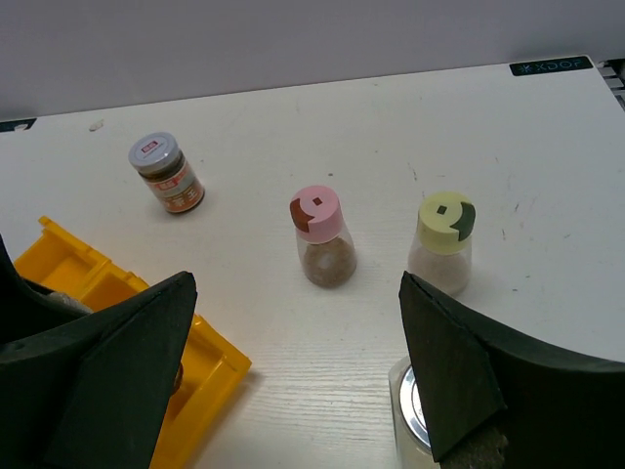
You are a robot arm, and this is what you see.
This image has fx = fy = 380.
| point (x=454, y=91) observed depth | 58.0 cm |
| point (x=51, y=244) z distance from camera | 49.8 cm |
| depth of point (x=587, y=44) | 56.9 cm |
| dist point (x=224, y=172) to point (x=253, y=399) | 32.9 cm |
